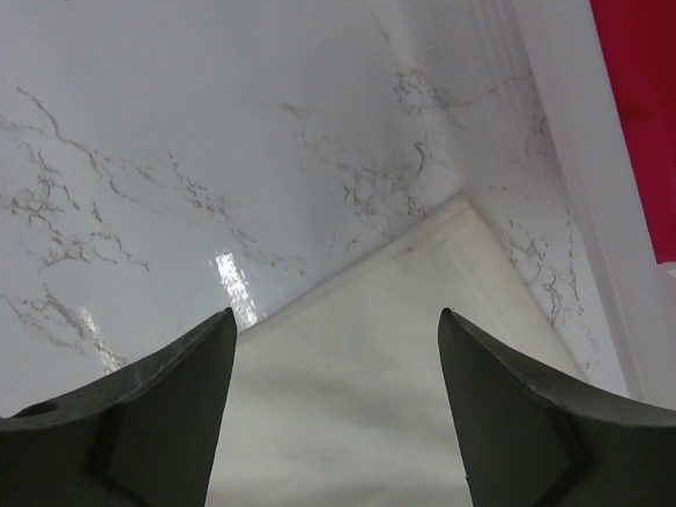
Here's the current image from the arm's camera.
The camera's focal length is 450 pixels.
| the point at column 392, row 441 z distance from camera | 23.1 centimeters |
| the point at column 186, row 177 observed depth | 20.7 centimeters |
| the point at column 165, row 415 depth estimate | 9.1 centimeters |
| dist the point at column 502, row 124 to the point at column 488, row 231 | 4.7 centimeters |
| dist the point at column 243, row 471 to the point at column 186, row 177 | 15.7 centimeters |
